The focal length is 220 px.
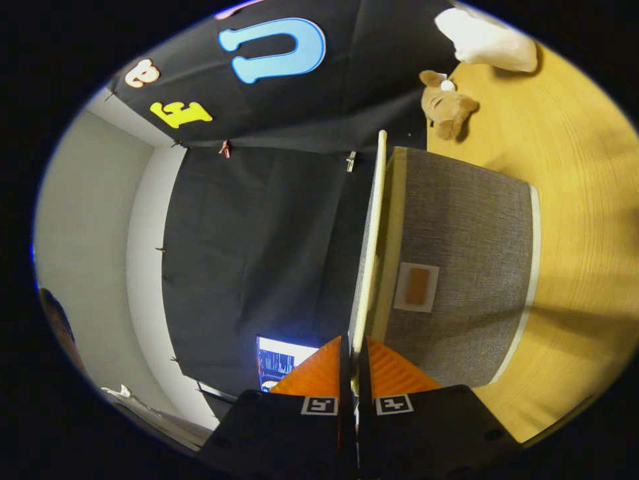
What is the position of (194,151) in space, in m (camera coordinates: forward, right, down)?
(1.284, -0.939, -0.732)

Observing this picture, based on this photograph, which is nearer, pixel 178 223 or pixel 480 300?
pixel 480 300

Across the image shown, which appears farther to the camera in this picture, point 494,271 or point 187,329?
point 187,329

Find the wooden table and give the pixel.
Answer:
[595, 200]

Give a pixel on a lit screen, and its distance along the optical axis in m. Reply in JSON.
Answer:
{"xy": [279, 363], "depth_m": 0.893}

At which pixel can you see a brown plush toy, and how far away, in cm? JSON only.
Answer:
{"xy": [445, 107], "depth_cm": 28.6}

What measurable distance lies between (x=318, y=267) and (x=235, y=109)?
963mm

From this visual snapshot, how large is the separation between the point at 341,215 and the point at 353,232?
10.3cm

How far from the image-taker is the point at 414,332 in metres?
0.143

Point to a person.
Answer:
[59, 327]

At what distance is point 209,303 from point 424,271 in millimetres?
1269

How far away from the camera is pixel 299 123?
0.888 metres

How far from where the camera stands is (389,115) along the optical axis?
693 mm

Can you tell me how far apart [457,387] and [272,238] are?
104.7cm

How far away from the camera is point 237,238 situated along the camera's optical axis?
43.80 inches

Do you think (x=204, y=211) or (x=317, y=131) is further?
(x=204, y=211)

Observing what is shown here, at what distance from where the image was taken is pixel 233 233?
1.125 metres

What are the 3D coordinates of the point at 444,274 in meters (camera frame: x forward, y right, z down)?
(0.145, 0.094, 0.030)

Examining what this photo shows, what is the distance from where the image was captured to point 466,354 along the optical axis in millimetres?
137

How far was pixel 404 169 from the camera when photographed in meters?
0.154

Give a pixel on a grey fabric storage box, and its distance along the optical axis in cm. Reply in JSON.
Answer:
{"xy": [462, 233], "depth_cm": 14.7}

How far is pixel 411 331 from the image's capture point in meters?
0.144
